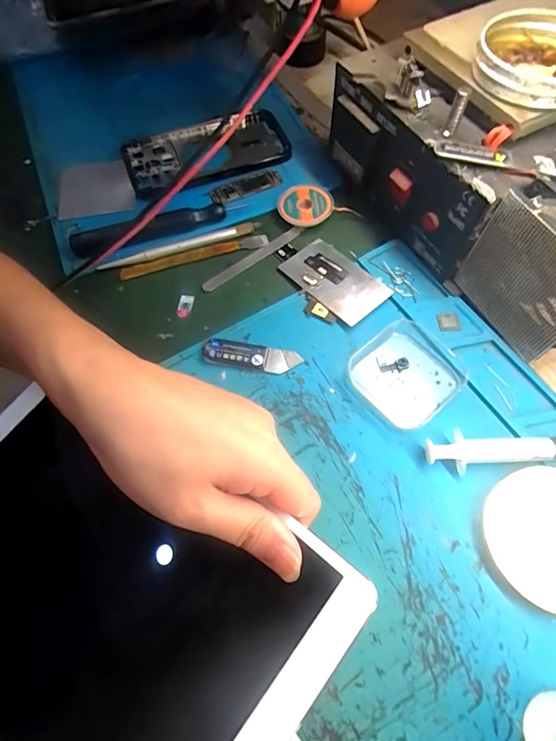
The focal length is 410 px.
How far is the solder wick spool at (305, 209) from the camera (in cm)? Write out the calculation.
Edges: (276, 206), (335, 206)
Real size across the line of sight ≈ 4.9 cm
Apparent size = 335 - 276 = 59 px
Distance = focal length · real size / apparent size = 410 · 4.9 / 59 = 34.1 cm
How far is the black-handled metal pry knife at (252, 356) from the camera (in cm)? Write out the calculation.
Edges: (201, 347), (300, 364)
Real size across the line of sight ≈ 6.9 cm
Apparent size = √((300 - 201)² + (364 - 347)²) = 100 px
Distance = focal length · real size / apparent size = 410 · 6.9 / 100 = 28.3 cm
